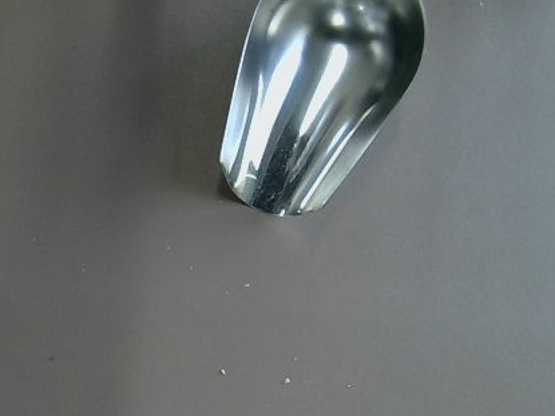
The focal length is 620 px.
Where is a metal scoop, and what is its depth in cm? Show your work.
Position in the image: (330, 56)
Opposite edges: (241, 63), (391, 110)
Size in the image = sqrt((391 - 241)^2 + (110 - 63)^2) = 157 px
Actual size: about 9.0 cm
Depth = focal length * actual size / size in the image = 620 * 9.0 / 157 = 35.5 cm
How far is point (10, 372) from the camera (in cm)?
38.3
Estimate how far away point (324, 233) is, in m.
0.38
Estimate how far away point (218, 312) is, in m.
0.38
